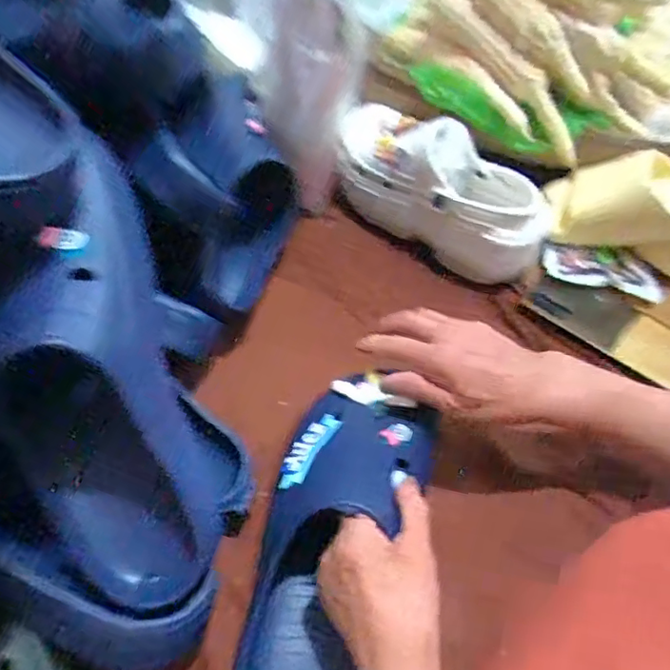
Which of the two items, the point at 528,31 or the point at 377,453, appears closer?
the point at 377,453

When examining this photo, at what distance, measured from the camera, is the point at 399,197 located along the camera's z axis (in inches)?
23.63

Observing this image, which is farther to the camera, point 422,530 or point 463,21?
point 463,21

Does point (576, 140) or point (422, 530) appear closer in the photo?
point (422, 530)

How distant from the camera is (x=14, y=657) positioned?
359 millimetres

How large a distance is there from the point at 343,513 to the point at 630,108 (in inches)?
21.91

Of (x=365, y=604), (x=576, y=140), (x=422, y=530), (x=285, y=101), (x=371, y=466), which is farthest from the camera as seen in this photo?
(x=576, y=140)

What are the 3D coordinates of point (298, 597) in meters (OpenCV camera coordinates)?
(-0.026, 0.184, 0.413)

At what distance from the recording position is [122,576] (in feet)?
1.19

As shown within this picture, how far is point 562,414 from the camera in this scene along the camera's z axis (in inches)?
16.20

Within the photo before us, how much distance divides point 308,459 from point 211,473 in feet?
0.23

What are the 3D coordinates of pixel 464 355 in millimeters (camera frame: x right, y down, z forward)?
(93, 15, 422)

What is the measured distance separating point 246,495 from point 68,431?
0.13m

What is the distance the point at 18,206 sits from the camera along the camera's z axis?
31.0 cm

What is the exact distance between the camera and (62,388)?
0.36m

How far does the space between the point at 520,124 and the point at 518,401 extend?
326 mm

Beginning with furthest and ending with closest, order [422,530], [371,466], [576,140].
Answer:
[576,140]
[371,466]
[422,530]

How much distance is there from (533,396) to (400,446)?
101mm

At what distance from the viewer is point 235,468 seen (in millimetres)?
435

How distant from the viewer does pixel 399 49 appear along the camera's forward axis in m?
0.64

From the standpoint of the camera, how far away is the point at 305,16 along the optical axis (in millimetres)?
472

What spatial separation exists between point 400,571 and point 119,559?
0.566ft

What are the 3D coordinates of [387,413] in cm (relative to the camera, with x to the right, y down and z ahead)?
(4.1, 6.0, 45.3)
